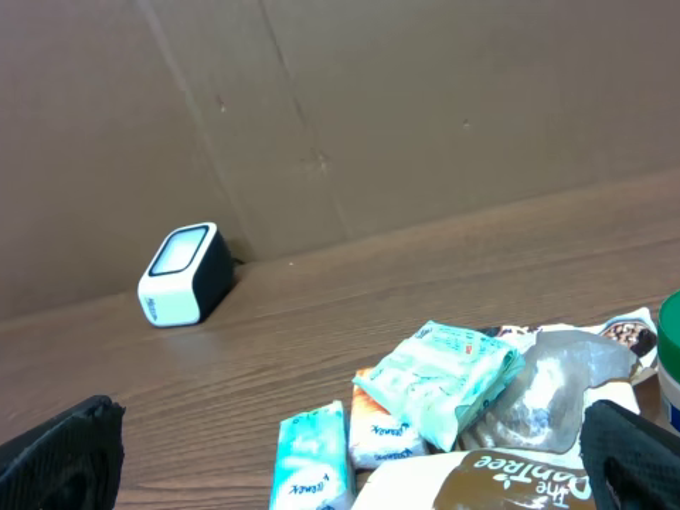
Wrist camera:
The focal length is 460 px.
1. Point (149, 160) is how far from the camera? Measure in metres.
~0.665 m
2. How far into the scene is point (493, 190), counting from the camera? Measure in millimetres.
~590 mm
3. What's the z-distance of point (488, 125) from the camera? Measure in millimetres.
~552 mm
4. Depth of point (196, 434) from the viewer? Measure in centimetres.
~39.9 cm
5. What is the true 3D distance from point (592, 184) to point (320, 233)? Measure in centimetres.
~36.5 cm
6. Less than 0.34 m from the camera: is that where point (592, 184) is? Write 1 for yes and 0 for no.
0
